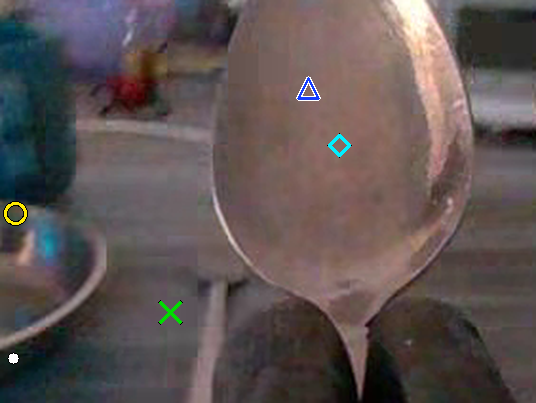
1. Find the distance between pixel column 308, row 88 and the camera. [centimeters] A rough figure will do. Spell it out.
thirteen centimetres
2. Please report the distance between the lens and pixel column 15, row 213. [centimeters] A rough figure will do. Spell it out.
thirty-nine centimetres
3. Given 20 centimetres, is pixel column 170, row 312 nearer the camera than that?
nope
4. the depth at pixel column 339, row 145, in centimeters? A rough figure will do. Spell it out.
twelve centimetres
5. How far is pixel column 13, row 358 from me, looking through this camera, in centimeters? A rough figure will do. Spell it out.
thirty centimetres
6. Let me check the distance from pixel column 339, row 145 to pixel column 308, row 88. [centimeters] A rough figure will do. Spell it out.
one centimetre
